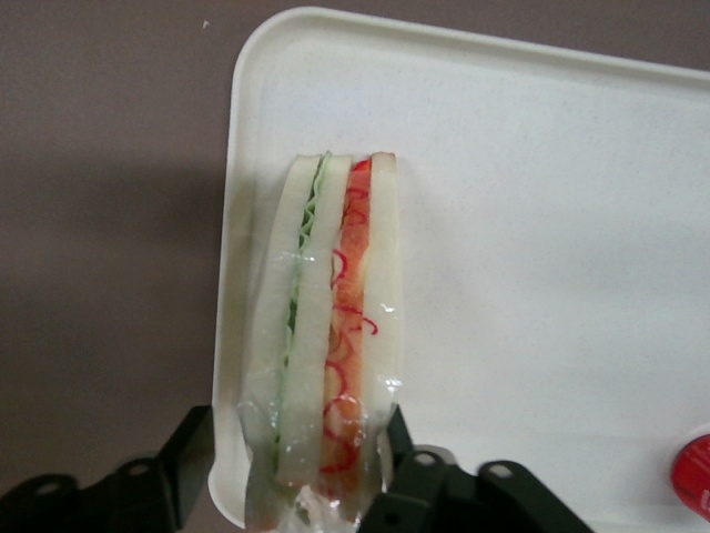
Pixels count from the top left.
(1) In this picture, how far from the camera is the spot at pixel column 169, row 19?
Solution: 190 mm
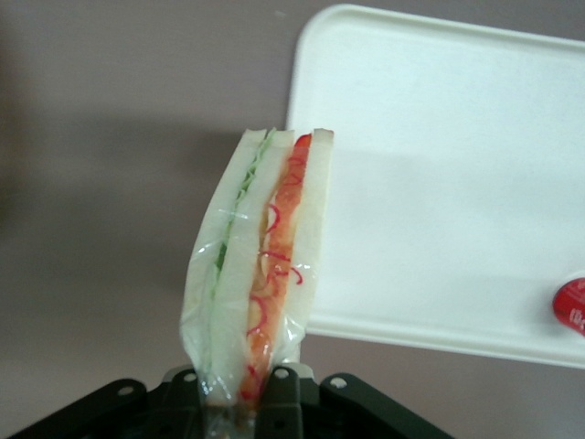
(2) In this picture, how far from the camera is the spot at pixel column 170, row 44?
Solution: 265 mm
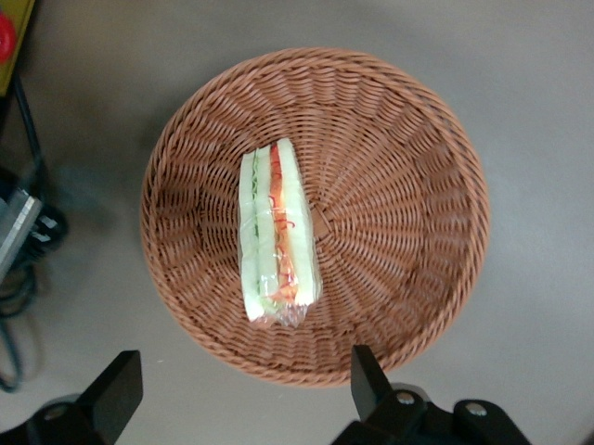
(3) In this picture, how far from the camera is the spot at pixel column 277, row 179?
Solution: 292 mm
